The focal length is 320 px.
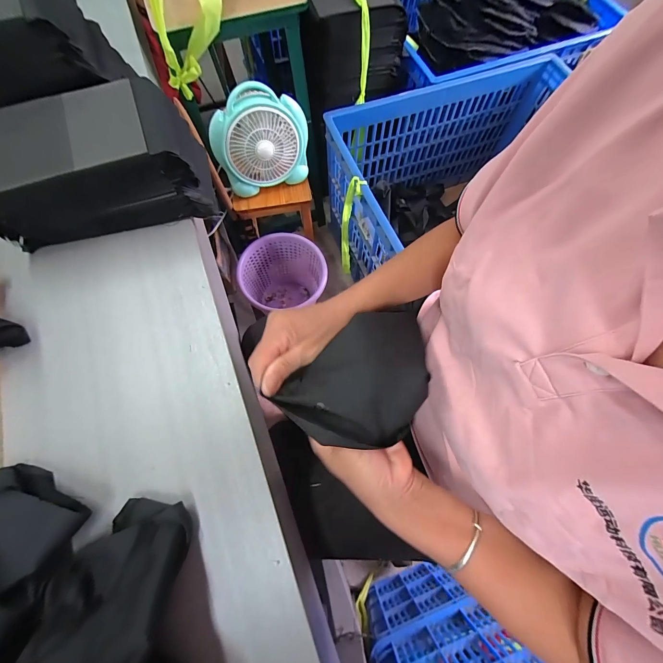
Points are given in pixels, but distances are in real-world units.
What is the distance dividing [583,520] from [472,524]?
0.11 metres

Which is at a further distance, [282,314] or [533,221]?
[282,314]

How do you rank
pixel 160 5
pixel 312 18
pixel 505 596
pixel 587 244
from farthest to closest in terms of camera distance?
pixel 312 18 > pixel 160 5 > pixel 505 596 > pixel 587 244

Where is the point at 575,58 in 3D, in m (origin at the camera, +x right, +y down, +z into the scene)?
(0.836, -0.935, 1.086)

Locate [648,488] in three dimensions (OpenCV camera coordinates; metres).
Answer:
(0.156, 0.077, 0.156)

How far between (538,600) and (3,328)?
672mm

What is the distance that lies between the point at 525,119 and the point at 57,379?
1.61 meters

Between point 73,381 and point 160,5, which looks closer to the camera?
point 73,381

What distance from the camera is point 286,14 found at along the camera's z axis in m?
0.70

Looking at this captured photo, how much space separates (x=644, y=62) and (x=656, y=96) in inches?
0.78

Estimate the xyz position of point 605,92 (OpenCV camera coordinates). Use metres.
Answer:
(0.149, -0.130, 0.173)

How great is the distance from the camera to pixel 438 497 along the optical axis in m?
0.30

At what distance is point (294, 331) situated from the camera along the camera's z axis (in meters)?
0.30

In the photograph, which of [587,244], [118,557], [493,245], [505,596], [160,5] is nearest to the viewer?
[587,244]

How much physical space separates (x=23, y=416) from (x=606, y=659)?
23.66 inches

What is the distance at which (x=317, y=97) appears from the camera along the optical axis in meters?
0.98

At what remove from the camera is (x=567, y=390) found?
0.20 meters

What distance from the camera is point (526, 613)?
269mm

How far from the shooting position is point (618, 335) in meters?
0.17

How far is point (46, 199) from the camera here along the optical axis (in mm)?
399

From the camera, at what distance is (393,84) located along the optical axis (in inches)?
42.15

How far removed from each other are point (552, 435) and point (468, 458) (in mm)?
98

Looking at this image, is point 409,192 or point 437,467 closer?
point 437,467
